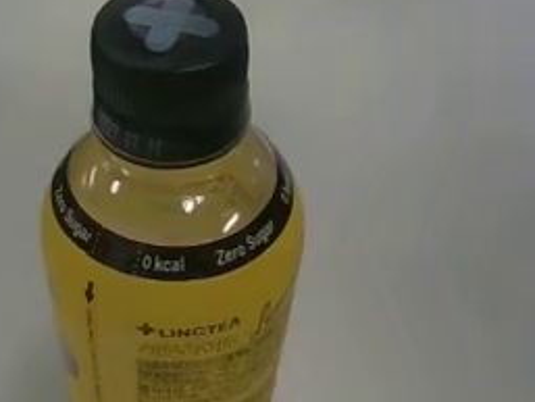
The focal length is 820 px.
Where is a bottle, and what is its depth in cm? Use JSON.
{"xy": [173, 257], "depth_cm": 16.9}
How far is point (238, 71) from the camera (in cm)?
15.2
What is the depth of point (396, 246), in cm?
38.3
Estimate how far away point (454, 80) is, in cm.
45.8
